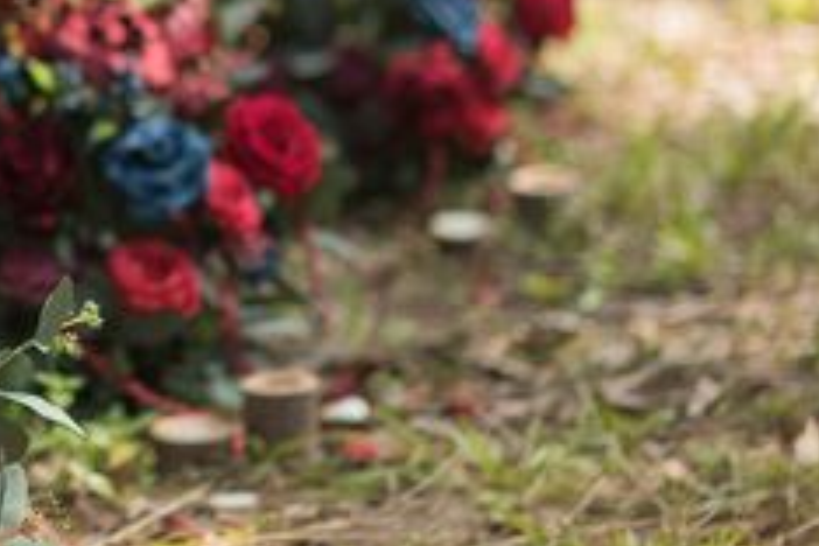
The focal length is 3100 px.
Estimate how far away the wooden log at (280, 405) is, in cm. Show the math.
Edges: (240, 404), (321, 404)
Physical span: about 9.9 cm
Apparent span = 321 - 240 = 81 px
Distance = focal length * physical span / apparent span = 3100 * 9.9 / 81 = 378.9 cm
